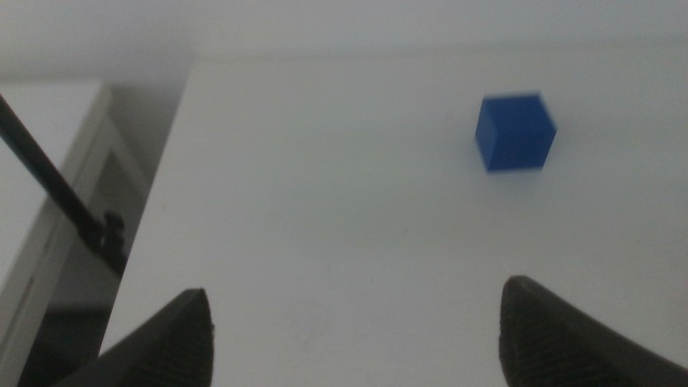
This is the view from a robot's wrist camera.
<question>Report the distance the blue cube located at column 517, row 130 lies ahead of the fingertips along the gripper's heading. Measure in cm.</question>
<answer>30.1cm</answer>
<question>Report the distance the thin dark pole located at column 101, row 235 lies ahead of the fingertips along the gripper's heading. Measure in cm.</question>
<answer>34.2cm</answer>
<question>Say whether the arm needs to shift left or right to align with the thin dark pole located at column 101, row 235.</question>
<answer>left</answer>
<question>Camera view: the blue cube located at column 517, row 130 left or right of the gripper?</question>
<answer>right</answer>
